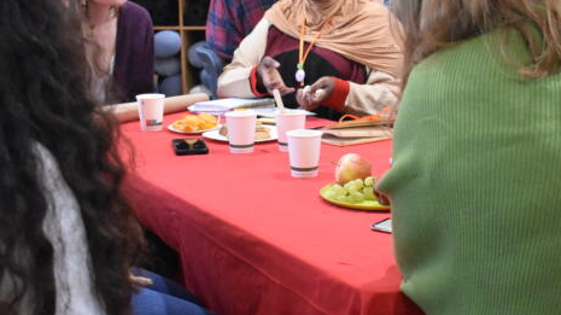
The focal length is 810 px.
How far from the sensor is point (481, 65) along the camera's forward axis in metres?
1.23

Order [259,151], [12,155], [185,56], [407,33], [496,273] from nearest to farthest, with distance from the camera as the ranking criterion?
[12,155] → [496,273] → [407,33] → [259,151] → [185,56]

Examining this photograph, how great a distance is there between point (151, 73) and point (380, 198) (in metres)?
1.93

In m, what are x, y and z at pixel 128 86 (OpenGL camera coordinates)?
(-0.61, 0.29, -3.28)

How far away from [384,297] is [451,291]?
103 mm

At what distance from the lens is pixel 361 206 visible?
5.29ft

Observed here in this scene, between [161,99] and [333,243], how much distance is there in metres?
1.26

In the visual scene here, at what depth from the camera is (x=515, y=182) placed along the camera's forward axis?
117 cm

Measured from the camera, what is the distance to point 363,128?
2387mm

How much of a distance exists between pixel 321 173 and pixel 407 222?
28.0 inches

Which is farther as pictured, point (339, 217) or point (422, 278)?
point (339, 217)

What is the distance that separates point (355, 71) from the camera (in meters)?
3.19

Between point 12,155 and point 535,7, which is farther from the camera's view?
point 535,7

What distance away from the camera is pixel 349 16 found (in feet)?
10.6

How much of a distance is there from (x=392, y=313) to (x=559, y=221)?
287 mm

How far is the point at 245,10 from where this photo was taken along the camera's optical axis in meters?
4.22

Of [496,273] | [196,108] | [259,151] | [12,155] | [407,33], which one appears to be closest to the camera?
[12,155]

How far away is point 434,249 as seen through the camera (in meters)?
1.24

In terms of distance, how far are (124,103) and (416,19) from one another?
1.85m

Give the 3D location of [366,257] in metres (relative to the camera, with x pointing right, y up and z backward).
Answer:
(0.14, -0.17, -1.37)

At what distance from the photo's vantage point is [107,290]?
947 millimetres

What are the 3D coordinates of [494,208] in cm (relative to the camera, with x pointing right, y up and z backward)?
(31, -7, -117)

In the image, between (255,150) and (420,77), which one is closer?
(420,77)
